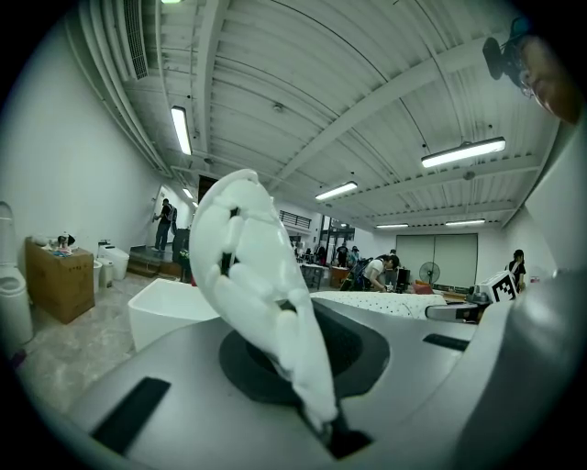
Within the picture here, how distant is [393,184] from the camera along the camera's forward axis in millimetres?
2528

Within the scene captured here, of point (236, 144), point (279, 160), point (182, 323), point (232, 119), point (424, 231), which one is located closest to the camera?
point (182, 323)

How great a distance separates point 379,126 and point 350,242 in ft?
14.50

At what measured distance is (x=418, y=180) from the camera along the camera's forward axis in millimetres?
2058

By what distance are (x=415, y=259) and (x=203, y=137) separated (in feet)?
25.05

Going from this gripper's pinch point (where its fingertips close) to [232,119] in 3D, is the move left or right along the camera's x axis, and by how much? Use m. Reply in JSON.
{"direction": "left", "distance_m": 0.955}

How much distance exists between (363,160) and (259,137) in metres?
1.83

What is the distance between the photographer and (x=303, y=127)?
5.592 ft

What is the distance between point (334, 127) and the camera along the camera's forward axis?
4.980 feet

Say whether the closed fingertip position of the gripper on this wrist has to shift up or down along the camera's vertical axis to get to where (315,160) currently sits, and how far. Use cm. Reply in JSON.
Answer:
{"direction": "up", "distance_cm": 144.4}

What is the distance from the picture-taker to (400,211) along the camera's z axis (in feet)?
12.47

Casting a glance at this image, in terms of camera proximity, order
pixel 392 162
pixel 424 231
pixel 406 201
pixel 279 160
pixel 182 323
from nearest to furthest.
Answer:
pixel 182 323 < pixel 392 162 < pixel 279 160 < pixel 406 201 < pixel 424 231

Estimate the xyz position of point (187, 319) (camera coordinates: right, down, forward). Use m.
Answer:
(-0.759, 0.613, 0.737)

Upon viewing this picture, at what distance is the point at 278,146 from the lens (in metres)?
2.21

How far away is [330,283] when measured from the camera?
518.3cm

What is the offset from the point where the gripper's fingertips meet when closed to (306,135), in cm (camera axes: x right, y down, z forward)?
(16.6, -154.1, 174.7)

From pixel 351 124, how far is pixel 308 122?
0.62m

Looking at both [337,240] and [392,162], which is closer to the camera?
[392,162]

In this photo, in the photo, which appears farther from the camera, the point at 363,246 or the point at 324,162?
the point at 363,246

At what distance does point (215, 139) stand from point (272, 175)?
1.39 meters

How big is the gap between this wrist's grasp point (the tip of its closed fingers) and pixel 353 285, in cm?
245.8

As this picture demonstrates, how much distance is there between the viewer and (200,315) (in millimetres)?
845

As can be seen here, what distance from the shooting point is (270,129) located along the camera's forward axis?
183.8 cm

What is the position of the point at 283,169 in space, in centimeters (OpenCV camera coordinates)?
(-25.1, -139.1, 286.8)

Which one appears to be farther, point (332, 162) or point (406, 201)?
point (406, 201)

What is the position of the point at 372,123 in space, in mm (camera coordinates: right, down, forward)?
(992, -1406, 1368)

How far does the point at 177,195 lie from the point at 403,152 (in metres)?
6.70
